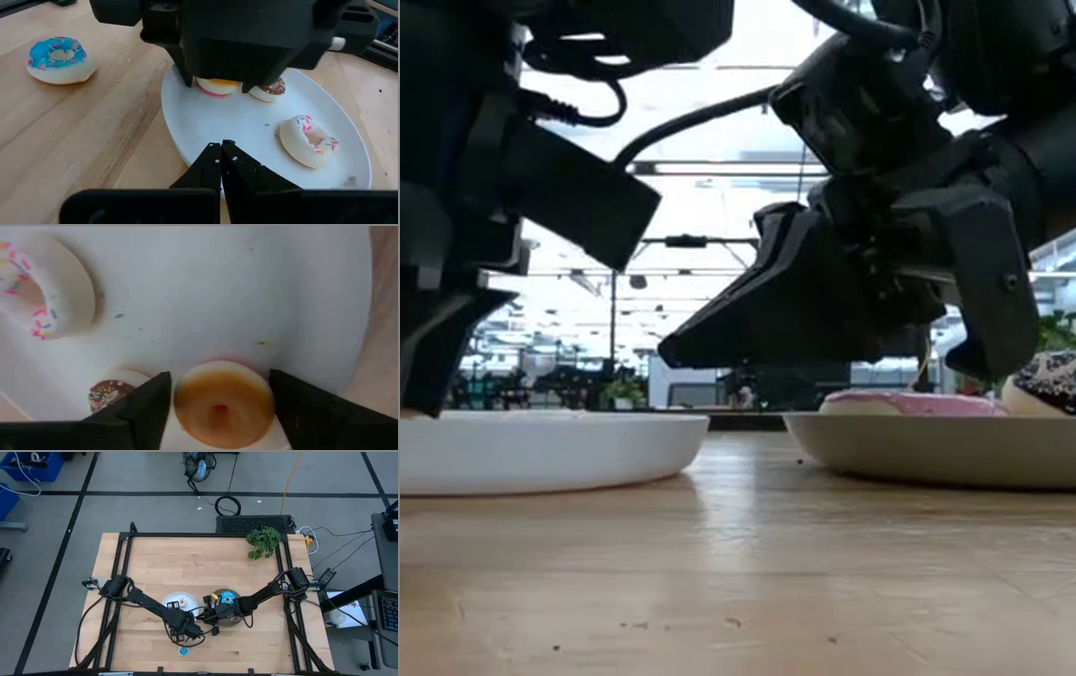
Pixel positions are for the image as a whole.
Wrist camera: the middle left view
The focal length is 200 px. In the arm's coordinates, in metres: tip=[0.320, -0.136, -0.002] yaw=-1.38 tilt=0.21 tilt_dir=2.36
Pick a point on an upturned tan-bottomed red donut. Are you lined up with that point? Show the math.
Upturned tan-bottomed red donut: pixel (222, 403)
Spot straight below the gripper: (219, 375)
Error right in the picture ≈ 0.003 m
Error up in the picture ≈ -0.001 m
Picture right, in the arm's axes = (cos(yaw), sin(yaw)) = (cos(-1.38), sin(-1.38)) = (0.190, -0.982)
Picture up, in the arm's axes = (-sin(yaw), cos(yaw)) = (0.982, 0.190)
Move = error right × picture right + error up × picture up = 0.003 × (0.190, -0.982) + (-0.001) × (0.982, 0.190) = (0.000, -0.003) m
Target = tip + move = (0.320, -0.136) + (0.000, -0.003) = (0.320, -0.139) m
Distance to move = √(0.000² + (-0.003)²) = 0.003 m
Lined up (within 0.02 m)? 0.003 < 0.02, so yes
